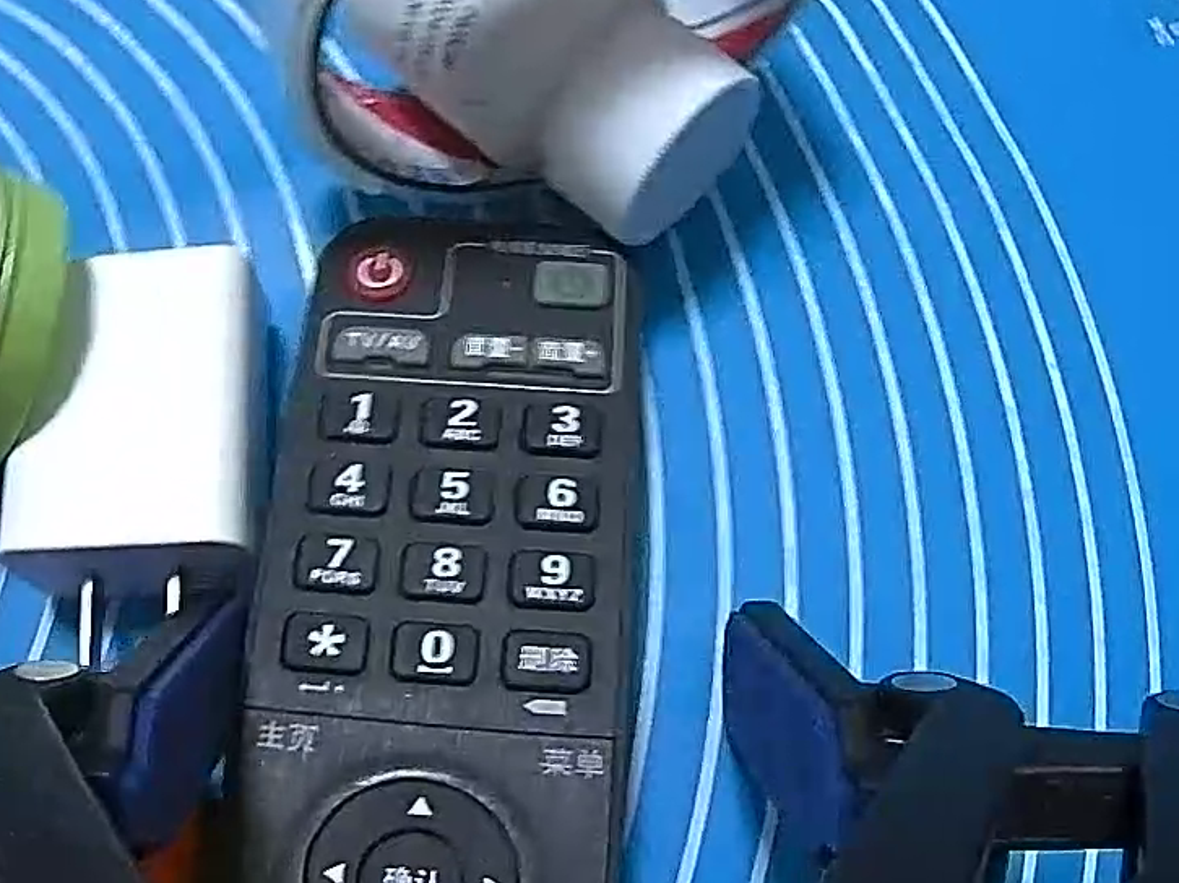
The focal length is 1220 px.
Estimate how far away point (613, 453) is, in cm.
16.3
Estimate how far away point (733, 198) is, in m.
0.204
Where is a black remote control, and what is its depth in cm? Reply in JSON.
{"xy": [439, 646], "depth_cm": 14.8}
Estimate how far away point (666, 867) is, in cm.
15.3
